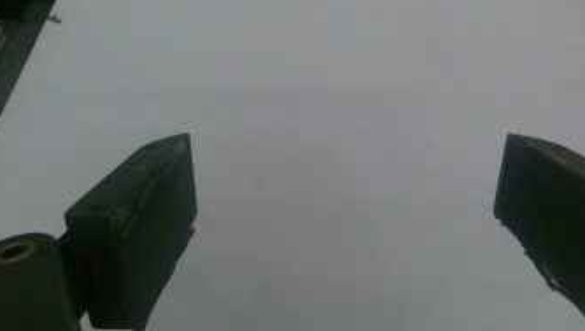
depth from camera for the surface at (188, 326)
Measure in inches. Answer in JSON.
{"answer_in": 5}
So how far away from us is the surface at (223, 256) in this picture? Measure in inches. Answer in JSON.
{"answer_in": 5}
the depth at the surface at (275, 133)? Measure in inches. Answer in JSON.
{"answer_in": 6}
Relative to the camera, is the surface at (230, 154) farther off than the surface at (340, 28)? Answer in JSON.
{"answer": false}
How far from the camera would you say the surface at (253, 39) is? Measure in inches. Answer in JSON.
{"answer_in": 8}
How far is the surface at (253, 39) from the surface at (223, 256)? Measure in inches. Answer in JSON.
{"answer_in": 4}
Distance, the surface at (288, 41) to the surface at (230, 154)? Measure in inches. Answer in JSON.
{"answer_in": 3}
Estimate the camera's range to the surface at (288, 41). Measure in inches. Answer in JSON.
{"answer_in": 8}
